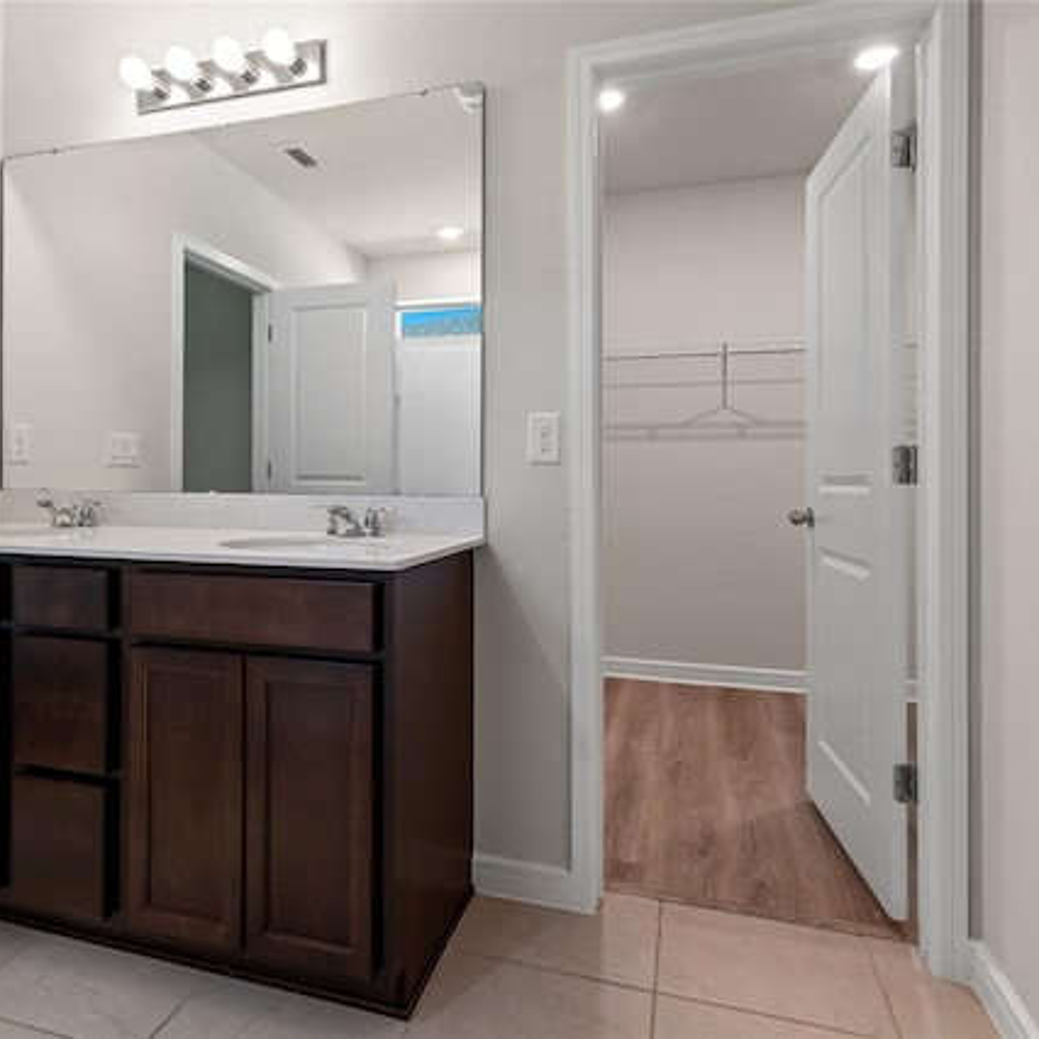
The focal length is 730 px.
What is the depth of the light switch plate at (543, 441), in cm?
172.9
